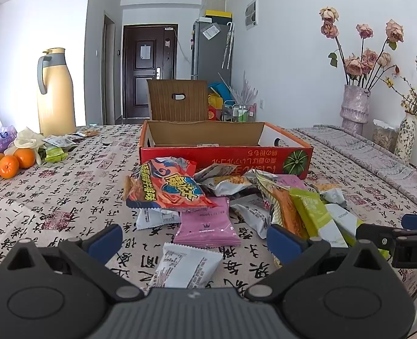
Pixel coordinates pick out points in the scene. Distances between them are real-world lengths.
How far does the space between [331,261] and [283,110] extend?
1773mm

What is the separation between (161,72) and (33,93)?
2.827 meters

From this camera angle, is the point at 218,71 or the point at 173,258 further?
the point at 218,71

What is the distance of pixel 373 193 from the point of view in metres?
0.392

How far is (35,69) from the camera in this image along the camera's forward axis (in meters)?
2.116

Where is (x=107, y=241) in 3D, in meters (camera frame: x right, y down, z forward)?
(-0.053, 0.038, 0.108)

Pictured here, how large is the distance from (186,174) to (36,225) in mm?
225

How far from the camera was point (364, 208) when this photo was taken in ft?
1.116

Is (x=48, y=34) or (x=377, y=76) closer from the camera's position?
(x=377, y=76)

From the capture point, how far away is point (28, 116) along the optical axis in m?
2.335

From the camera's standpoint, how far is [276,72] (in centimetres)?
174.3

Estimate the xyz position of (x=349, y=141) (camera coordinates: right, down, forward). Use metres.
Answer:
(0.549, -0.108, 0.750)

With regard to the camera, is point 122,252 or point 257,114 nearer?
point 122,252

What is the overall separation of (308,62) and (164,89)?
95.7 cm

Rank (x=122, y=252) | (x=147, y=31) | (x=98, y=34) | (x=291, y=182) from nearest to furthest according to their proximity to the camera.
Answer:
(x=122, y=252)
(x=291, y=182)
(x=98, y=34)
(x=147, y=31)

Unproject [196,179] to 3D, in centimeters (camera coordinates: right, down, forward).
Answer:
(-1.7, 1.4, 32.7)

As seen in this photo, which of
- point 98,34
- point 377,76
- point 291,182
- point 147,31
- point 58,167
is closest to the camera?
point 291,182

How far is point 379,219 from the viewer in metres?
0.301

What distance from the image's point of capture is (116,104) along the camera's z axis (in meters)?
4.019

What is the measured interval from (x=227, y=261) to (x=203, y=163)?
18.3 cm

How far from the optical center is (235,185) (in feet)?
0.999

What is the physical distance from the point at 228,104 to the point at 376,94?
1.842 meters

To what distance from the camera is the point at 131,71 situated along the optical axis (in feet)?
14.240
